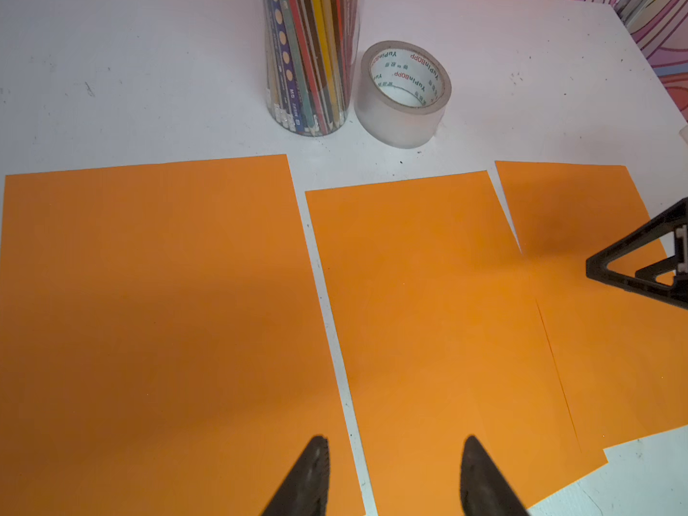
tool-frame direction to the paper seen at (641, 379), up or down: down
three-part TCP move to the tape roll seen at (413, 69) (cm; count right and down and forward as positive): (2.6, -11.4, 35.7)
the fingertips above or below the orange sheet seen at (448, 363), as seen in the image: below
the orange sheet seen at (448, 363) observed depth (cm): 28.3
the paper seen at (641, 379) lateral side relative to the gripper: right
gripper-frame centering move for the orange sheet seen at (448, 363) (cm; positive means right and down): (5.1, 10.7)
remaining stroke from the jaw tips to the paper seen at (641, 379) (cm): 18.3
